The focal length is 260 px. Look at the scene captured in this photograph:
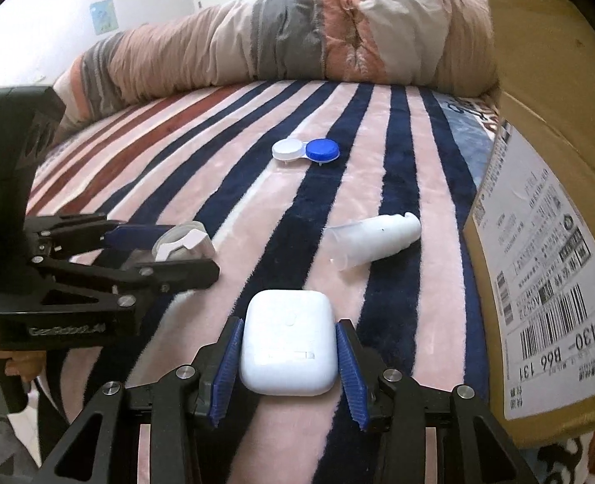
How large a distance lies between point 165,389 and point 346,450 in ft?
0.263

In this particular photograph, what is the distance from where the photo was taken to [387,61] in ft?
1.302

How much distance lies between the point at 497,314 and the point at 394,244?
74mm

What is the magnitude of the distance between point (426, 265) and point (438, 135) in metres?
0.224

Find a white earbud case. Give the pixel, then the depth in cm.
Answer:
(288, 342), 10.0 cm

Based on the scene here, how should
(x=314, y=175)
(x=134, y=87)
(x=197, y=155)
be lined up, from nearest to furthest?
1. (x=314, y=175)
2. (x=197, y=155)
3. (x=134, y=87)

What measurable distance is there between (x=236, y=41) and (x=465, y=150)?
47.9cm

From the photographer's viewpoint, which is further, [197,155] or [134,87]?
[134,87]

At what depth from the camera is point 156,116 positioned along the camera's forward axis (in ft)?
1.396

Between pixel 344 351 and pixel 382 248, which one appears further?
pixel 382 248

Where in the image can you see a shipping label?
(545, 243)

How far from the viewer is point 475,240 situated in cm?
13.8

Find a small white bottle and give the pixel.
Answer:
(369, 240)

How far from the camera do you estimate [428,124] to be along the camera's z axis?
30.2 cm

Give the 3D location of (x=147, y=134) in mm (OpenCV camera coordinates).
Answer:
(-251, -188, 355)

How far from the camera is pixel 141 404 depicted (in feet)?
0.181

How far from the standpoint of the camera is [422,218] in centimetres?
17.4

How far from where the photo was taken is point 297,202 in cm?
19.3

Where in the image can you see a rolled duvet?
(286, 38)

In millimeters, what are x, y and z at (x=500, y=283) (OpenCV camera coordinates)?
(107, 19, 103)

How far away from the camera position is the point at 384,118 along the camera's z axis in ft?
1.018
